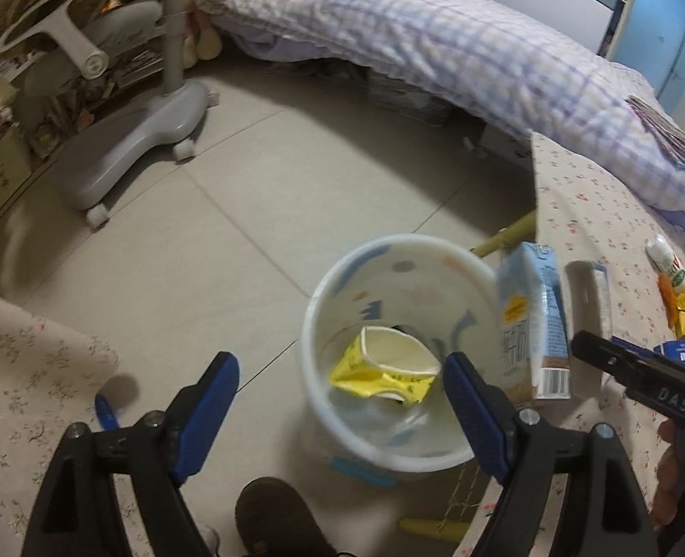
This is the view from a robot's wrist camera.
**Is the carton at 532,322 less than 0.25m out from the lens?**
Yes

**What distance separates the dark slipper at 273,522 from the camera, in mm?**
301mm

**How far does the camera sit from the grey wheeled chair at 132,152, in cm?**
62.0cm

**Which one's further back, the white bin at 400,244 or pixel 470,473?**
Pixel 470,473

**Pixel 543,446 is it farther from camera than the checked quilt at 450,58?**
No

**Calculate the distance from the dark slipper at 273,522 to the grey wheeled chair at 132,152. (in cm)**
88.8cm

